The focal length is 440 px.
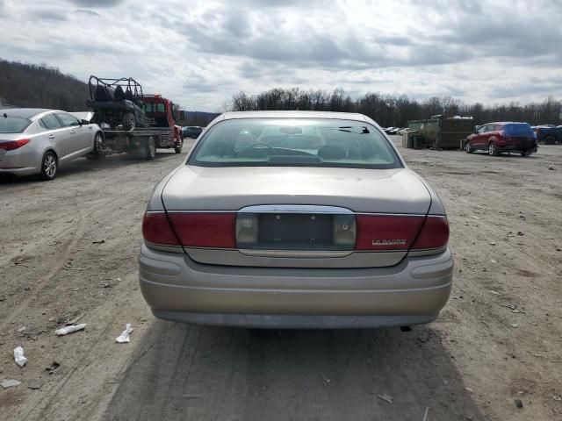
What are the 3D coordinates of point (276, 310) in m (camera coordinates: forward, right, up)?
(2.41, -0.03, -0.55)

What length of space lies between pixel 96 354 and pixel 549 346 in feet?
10.3

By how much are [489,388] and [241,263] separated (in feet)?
5.41

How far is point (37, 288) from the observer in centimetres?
404

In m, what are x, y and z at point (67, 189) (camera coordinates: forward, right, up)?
(9.38, -4.59, 0.46)

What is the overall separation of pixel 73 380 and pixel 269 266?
139 cm

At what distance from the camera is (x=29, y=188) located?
9.40 m

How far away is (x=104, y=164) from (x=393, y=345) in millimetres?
13795

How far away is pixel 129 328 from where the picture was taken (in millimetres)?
3277

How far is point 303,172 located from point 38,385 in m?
2.06

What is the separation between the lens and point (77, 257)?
4883mm

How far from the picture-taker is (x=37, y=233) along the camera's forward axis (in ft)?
19.1

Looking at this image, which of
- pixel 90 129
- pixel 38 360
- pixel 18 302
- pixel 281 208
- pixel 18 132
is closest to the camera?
pixel 281 208

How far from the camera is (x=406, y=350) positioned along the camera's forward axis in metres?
3.03

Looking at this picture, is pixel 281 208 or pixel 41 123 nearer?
pixel 281 208

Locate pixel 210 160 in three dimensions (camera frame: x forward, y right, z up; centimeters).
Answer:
(322, -52, 36)

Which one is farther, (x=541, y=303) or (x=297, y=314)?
(x=541, y=303)

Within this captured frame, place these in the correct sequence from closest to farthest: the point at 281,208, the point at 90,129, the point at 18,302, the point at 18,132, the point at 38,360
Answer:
the point at 281,208 < the point at 38,360 < the point at 18,302 < the point at 18,132 < the point at 90,129

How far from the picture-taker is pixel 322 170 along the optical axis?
2939 millimetres

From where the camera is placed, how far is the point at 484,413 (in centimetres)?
238

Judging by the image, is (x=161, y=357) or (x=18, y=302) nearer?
(x=161, y=357)

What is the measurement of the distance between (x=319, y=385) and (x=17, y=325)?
7.72 feet

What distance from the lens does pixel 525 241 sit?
5.70 m
